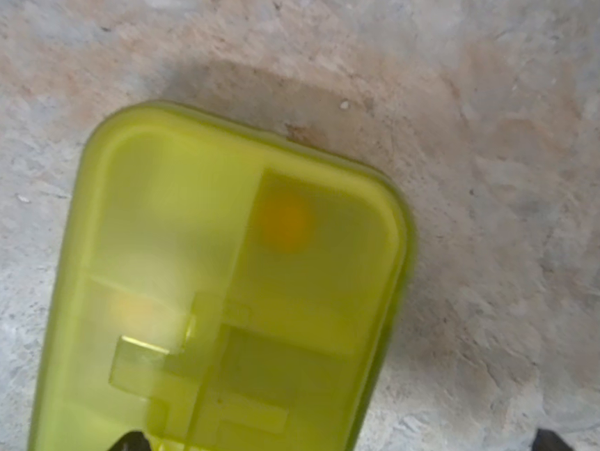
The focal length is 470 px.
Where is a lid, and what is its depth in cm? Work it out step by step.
Position in the image: (234, 253)
Endpoints: (52, 304), (370, 394)
Size in pixels = √((370 - 52)² + (394 - 304)²) = 330 px
Real size ≈ 7.0 cm
Depth = focal length · real size / size in pixels = 470 · 7.0 / 330 = 10.0 cm
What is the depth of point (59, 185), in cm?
11.5
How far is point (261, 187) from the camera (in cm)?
9.5
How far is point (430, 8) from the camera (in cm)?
10.6
